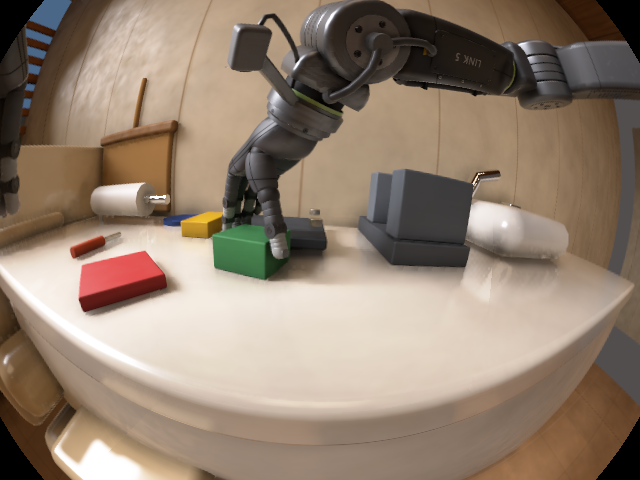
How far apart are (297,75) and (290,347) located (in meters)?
0.166

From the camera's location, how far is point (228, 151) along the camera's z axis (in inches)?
16.16

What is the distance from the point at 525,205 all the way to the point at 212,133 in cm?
87.3

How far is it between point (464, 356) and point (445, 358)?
14 millimetres

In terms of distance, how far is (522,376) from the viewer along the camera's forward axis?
82 millimetres

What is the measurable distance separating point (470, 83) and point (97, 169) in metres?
0.801

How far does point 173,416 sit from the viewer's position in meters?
0.076

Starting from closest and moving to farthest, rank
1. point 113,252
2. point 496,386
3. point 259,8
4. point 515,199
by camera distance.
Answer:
point 496,386 < point 113,252 < point 259,8 < point 515,199

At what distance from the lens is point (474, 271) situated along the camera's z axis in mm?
245

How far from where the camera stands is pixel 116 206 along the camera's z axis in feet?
1.039

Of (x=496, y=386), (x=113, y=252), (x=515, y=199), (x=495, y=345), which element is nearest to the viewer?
(x=496, y=386)

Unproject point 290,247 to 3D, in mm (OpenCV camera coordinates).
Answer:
(-35, 9, 262)

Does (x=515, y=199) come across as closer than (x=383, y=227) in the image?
No

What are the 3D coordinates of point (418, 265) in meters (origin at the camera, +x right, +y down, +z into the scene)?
(0.121, 0.031, 0.252)

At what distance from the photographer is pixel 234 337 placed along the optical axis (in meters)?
0.112

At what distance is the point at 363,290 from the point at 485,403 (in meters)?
0.137

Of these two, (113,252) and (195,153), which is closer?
(113,252)

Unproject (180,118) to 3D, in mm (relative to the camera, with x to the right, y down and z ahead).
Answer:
(-321, -279, 381)

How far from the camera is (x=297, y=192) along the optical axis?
1.442 feet

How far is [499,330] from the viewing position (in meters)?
0.120

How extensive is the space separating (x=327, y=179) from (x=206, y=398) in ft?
1.368

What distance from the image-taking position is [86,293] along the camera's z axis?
0.297ft

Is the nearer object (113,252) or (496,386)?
(496,386)
